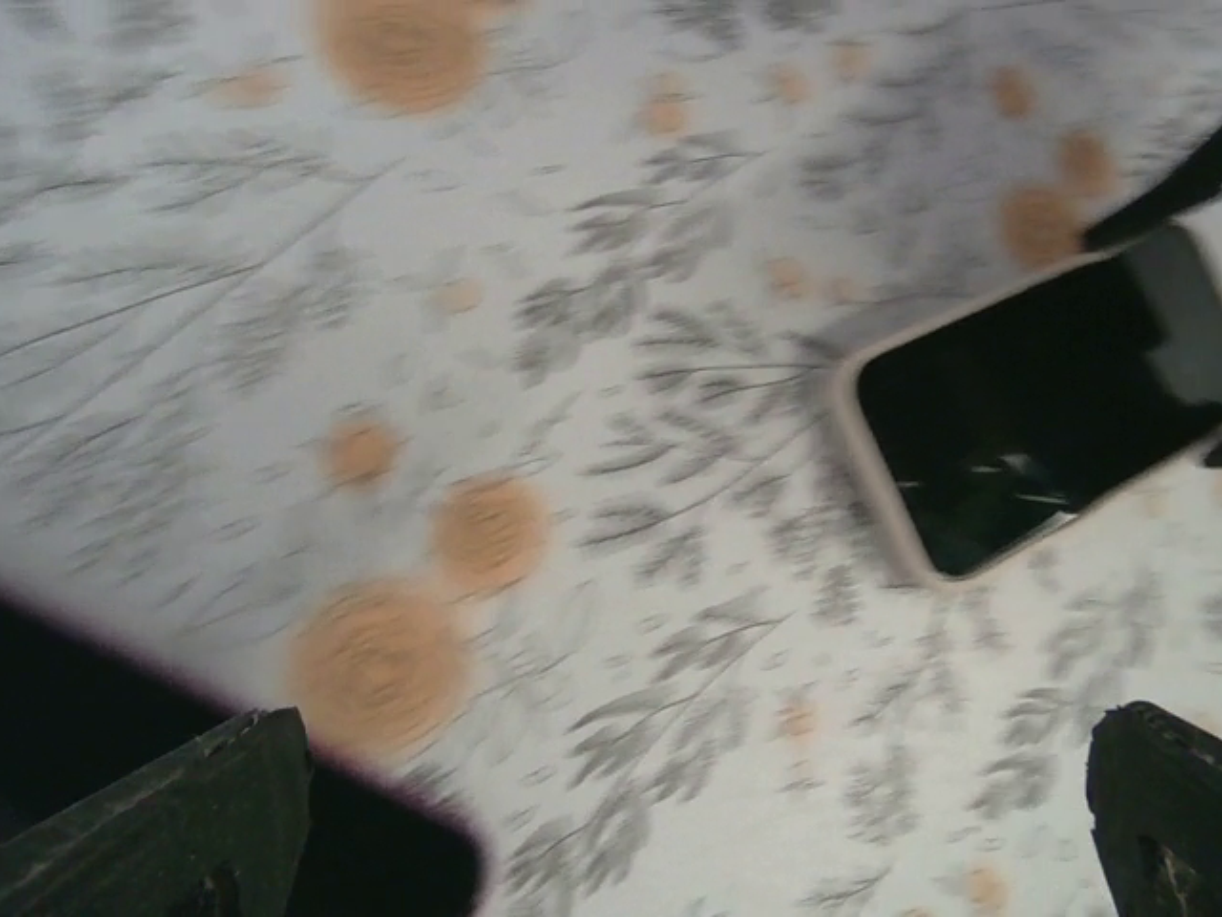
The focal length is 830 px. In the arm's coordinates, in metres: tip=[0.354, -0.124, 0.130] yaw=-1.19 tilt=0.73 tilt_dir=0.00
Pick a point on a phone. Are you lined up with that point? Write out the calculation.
Phone: pixel (1011, 409)
Where the gripper would land if it went straight down: (545, 701)
Gap right in the image: about 0.140 m
Gap up in the image: about 0.084 m
Image right, in the arm's axes = (cos(yaw), sin(yaw)) = (cos(-1.19), sin(-1.19)) = (0.372, -0.928)
Image up, in the arm's axes = (-sin(yaw), cos(yaw)) = (0.928, 0.372)
Move = gap right * image right + gap up * image up = 0.140 * (0.372, -0.928) + 0.084 * (0.928, 0.372) = (0.130, -0.099) m
Target = tip + move = (0.354, -0.124) + (0.130, -0.099) = (0.484, -0.223) m
Distance to move = sqrt(0.130^2 + (-0.099)^2) = 0.163 m
Lined up (within 0.02 m)? 0.163 >= 0.02, so no
